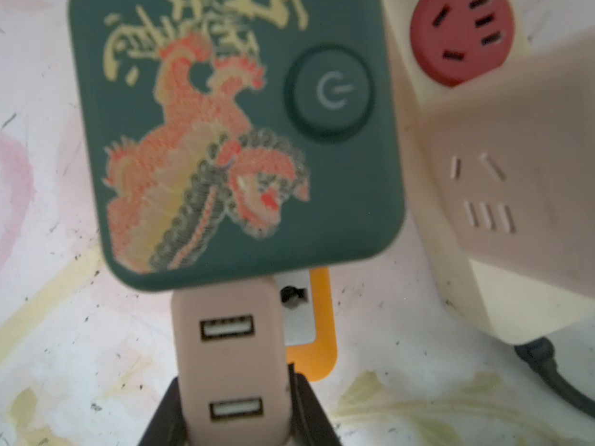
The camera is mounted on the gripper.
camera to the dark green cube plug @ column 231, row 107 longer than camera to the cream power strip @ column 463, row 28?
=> no
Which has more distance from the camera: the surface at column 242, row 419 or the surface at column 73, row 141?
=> the surface at column 73, row 141
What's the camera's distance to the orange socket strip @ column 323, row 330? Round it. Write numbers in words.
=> twelve centimetres
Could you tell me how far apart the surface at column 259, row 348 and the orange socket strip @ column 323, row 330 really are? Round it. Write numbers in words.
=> five centimetres
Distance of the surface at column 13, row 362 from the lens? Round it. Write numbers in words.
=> thirteen centimetres
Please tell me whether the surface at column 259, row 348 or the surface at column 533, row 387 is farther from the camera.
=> the surface at column 533, row 387
